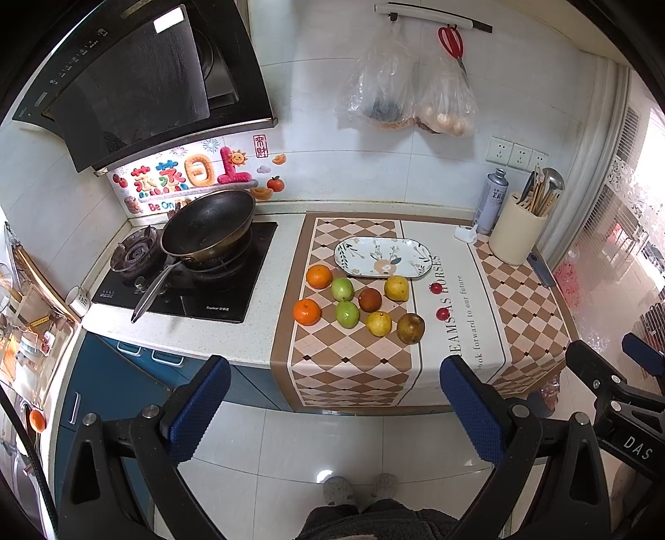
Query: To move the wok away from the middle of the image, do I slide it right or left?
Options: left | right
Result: left
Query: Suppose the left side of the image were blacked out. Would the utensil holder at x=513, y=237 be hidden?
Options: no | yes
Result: no
